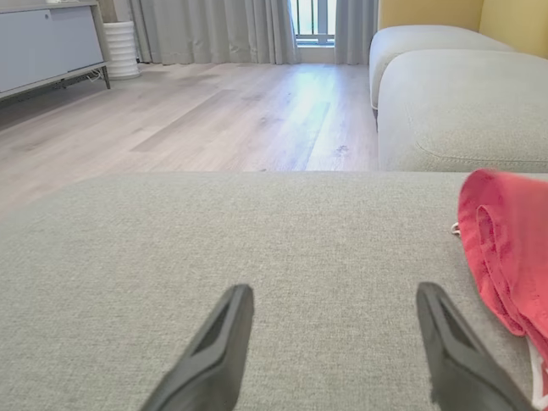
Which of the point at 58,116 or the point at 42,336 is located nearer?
the point at 42,336

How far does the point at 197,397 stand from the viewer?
71 mm

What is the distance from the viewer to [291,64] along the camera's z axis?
3670mm

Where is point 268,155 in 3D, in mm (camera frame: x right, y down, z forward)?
(-15, -185, 1626)

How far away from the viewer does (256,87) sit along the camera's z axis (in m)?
2.79

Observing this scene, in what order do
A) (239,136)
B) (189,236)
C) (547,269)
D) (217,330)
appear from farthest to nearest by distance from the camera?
(239,136) → (189,236) → (547,269) → (217,330)

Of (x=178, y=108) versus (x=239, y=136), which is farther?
(x=178, y=108)

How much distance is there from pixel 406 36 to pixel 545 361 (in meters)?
1.98

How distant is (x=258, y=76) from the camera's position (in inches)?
125.34

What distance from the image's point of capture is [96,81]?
10.439 feet

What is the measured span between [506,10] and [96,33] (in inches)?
91.93

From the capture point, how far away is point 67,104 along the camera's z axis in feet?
8.42

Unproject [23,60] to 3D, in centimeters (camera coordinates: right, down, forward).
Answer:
(-119.3, -68.5, 223.4)

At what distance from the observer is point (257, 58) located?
3770 millimetres

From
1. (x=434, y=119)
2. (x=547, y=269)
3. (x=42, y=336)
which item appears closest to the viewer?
(x=547, y=269)

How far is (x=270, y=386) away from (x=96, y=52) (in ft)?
9.86

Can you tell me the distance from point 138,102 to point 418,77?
6.339ft

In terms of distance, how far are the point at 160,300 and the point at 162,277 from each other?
24 millimetres

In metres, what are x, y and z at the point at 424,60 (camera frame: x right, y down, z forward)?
(0.434, -0.417, 1.203)

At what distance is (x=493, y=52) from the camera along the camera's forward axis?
4.189 feet

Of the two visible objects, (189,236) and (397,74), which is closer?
(189,236)

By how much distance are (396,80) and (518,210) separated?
987 mm

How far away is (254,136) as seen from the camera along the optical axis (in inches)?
72.99
